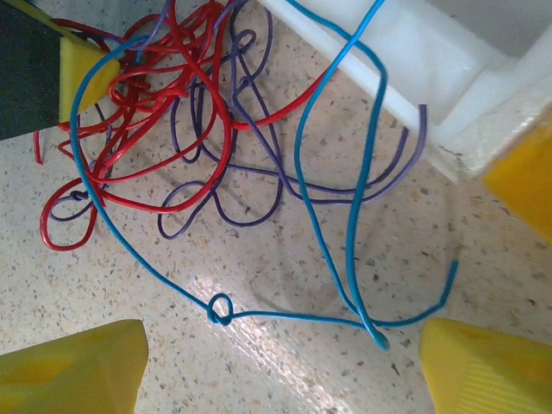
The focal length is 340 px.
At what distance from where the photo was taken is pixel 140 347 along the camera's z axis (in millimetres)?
91

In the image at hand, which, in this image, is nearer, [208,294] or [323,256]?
[323,256]

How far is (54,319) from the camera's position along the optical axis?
0.195m

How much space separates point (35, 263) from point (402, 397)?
0.215 metres

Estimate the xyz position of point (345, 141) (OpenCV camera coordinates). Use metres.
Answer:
(0.026, -0.027, 0.131)

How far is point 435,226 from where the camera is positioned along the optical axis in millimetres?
116

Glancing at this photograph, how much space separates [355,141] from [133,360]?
103 millimetres

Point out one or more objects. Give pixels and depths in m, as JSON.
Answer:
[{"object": "small knot", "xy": [222, 309], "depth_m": 0.149}]

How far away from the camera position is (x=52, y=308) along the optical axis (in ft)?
0.646

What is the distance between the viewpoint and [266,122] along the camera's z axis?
136 millimetres

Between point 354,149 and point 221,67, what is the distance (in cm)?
7.5

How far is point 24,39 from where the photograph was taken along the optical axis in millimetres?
119

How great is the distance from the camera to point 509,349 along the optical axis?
71 mm

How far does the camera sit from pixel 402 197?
12.1 centimetres

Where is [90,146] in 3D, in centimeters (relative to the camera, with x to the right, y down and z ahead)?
(-10.7, -3.7, 19.3)

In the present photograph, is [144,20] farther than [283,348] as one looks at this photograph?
Yes

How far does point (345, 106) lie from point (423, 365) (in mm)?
93

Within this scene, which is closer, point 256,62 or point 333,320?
point 333,320
